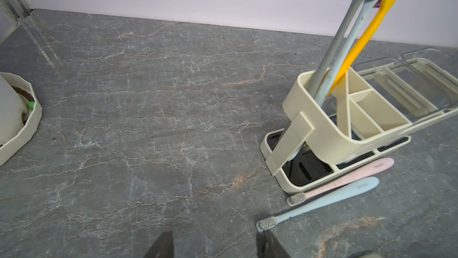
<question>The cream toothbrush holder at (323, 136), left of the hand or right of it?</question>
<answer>Right</answer>
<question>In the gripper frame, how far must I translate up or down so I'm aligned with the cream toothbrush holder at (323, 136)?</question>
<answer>0.8in up</answer>
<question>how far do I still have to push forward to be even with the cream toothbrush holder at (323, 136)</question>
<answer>3.0in</answer>
